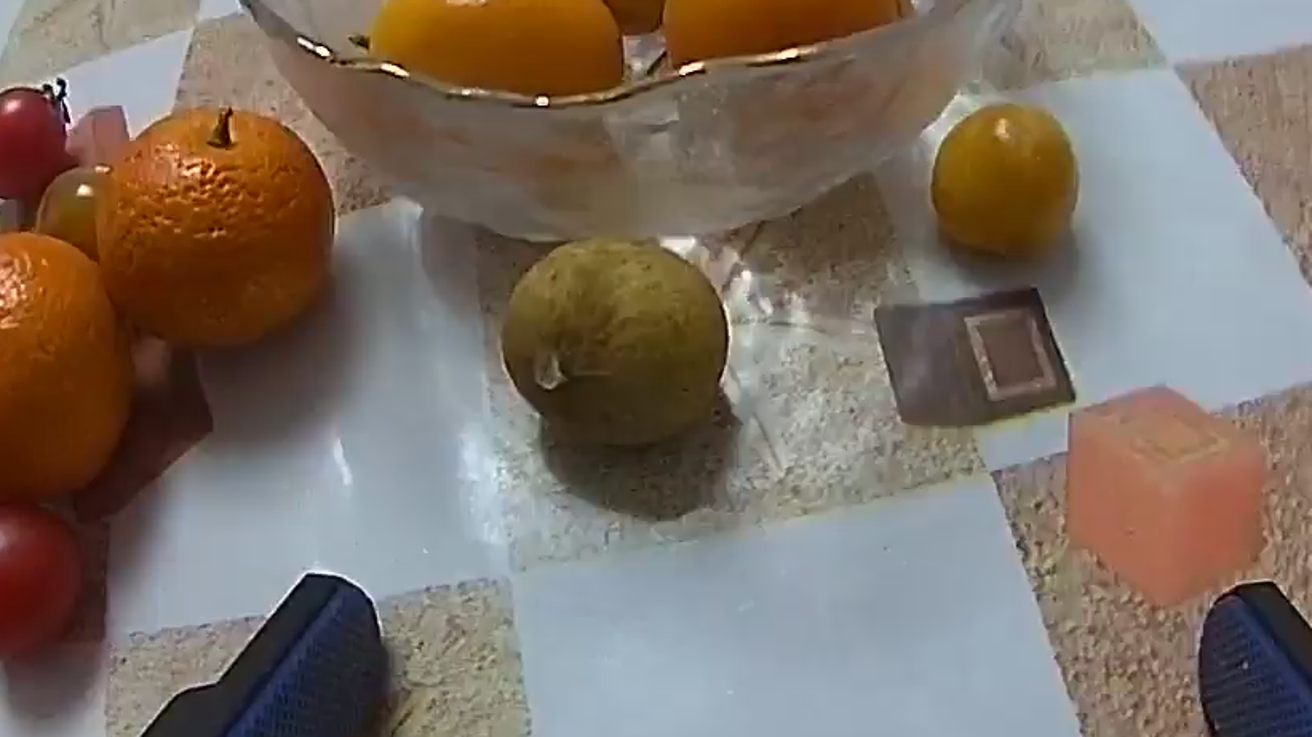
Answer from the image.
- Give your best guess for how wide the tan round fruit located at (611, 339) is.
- Roughly 1.1 inches.
